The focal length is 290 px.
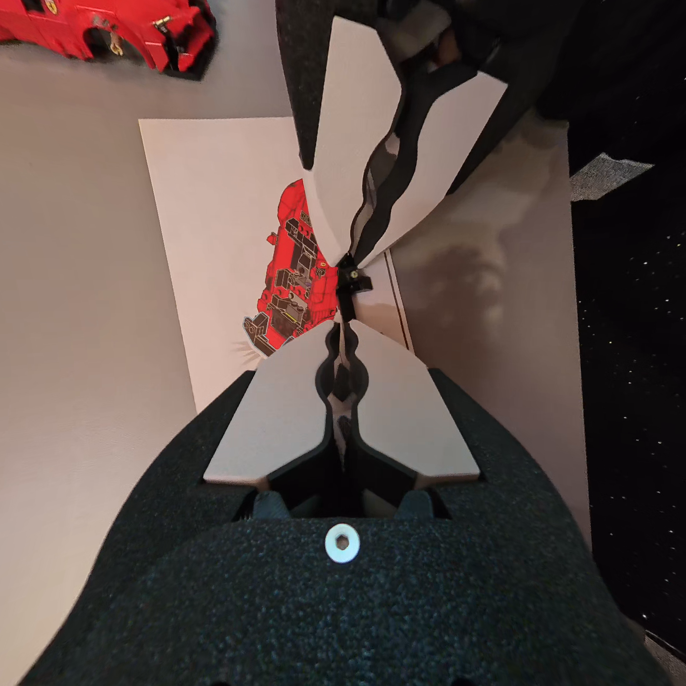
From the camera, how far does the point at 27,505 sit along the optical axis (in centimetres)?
13.1

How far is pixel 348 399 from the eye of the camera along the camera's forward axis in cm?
16.5

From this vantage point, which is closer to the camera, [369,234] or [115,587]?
[115,587]

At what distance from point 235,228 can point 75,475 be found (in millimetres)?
146

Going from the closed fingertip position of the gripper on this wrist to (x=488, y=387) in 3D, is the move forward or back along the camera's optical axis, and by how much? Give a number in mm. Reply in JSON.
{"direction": "forward", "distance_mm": 40}

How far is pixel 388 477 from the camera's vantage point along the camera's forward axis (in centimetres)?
6.8

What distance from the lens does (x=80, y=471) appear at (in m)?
0.137

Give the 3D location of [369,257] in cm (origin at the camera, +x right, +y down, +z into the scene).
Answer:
(1.4, -4.5, 14.9)

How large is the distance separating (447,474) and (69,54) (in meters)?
0.264

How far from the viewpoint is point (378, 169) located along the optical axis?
185 mm

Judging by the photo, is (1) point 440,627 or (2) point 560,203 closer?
(1) point 440,627

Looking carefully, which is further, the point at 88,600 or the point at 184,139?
the point at 184,139

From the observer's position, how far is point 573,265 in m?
0.209

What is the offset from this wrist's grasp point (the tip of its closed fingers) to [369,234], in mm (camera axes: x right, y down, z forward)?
(14, -46, 0)

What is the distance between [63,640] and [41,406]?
0.453 ft

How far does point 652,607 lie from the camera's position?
17.4cm

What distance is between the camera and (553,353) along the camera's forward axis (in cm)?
19.7

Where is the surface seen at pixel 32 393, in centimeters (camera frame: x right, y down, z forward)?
(-14.7, 2.4, 13.6)

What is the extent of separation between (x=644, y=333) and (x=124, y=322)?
0.299 meters

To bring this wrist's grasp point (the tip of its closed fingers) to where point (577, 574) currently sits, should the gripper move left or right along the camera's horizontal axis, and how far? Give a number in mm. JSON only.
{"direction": "right", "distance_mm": 40}

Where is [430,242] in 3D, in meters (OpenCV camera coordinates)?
(0.057, -0.066, 0.187)

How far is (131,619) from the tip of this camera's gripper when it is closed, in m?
0.118

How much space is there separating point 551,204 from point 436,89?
16.5 cm

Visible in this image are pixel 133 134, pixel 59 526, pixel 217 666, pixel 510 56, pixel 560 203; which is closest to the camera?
pixel 217 666

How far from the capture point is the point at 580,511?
18.9 centimetres

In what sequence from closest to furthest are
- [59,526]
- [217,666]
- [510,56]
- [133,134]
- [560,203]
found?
[217,666] → [510,56] → [59,526] → [133,134] → [560,203]

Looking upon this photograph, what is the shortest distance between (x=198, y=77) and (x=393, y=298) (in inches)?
6.75
